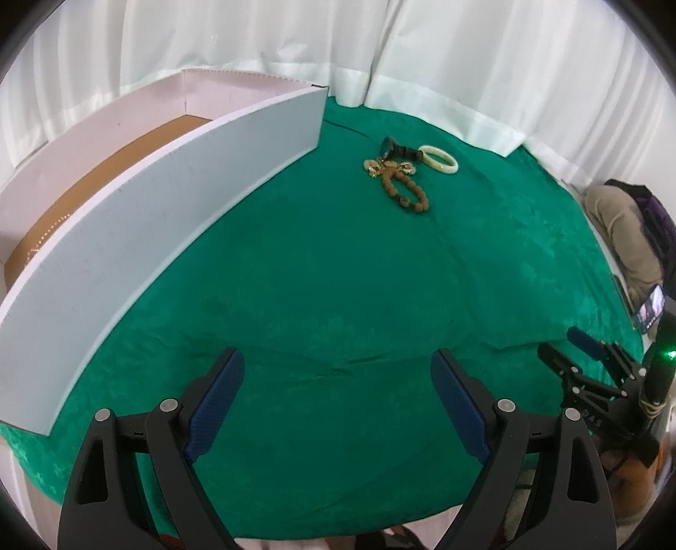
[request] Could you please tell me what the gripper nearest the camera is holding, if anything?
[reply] Nothing; its jaws are empty.
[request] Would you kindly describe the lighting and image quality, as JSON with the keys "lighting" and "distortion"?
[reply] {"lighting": "bright", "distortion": "curved wide-angle view"}
[request] Distance of the green cloth at (338, 275) relative to pixel (347, 264)? Answer in a sentence.
[reply] That's roughly 15 millimetres.
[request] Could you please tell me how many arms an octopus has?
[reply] Eight arms
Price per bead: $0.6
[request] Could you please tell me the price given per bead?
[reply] $0.6 per bead
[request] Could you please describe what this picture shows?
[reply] A robot gripper's open jaws face a table covered in green cloth, with a white box on the left, a small group of bracelets and a dark watch towards the back, and another gripper at the right.
[request] I'm wondering how far pixel (309, 279) is from pixel (424, 392). Tell me briefly.
[reply] About 126 millimetres apart.
